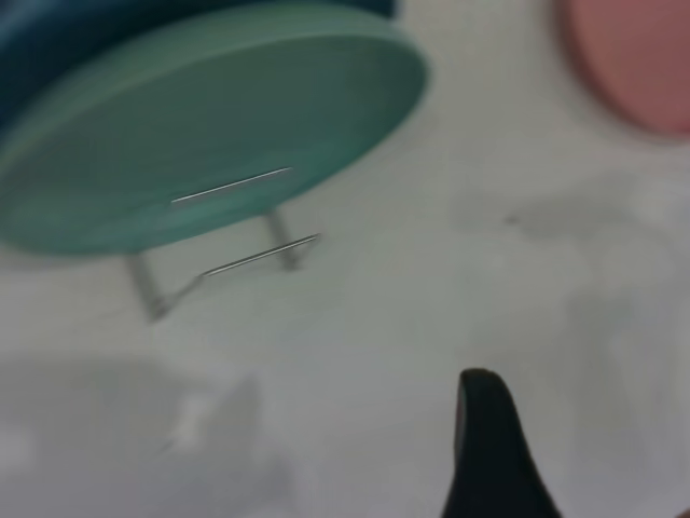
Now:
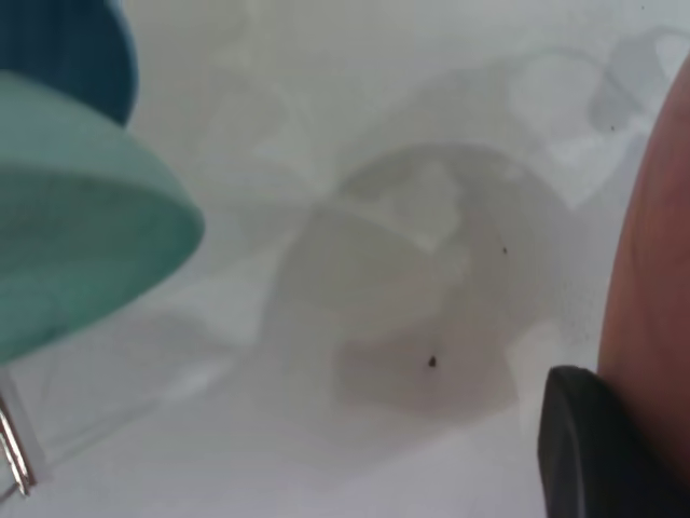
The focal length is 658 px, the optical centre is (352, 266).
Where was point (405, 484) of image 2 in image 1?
[503, 298]
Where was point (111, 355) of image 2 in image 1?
[335, 214]
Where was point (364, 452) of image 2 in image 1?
[478, 278]
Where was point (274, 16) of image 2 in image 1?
[412, 15]
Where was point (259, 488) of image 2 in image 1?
[418, 293]
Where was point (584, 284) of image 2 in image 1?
[617, 181]
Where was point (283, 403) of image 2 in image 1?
[429, 246]
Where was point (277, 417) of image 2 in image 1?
[426, 254]
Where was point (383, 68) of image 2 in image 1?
[479, 44]
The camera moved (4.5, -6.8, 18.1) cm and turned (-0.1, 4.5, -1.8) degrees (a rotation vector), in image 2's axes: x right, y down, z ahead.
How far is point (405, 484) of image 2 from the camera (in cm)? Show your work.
Match in image 1: (503, 298)
Lens distortion: small
With the camera's turn undone = (503, 298) rotated by (0.1, -4.5, 1.8) degrees = (448, 300)
Parallax in y = 300 - 484 = -184 px
Pixels from centre = 300 - 266 = 34 px
Depth = (focal length * move down - pixels from centre * move ahead) / parallax = (658 * (-6.8) - 34 * 18.1) / (-184) = (-4474.4 - 615.4) / (-184) = -5089.8 / (-184) = 27.7 cm
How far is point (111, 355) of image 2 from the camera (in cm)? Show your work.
Match in image 1: (335, 214)
Lens distortion: small
With the camera's turn undone = (335, 214) rotated by (0.1, -4.5, 1.8) degrees = (285, 211)
Parallax in x = 285 - 111 = 174 px
Pixels from centre = 285 - 352 = -67 px
Depth = (focal length * move right - pixels from centre * move ahead) / parallax = (658 * 4.5 - (-67) * 18.1) / 174 = (2961 - (-1212.7)) / 174 = 4173.7 / 174 = 24.0 cm
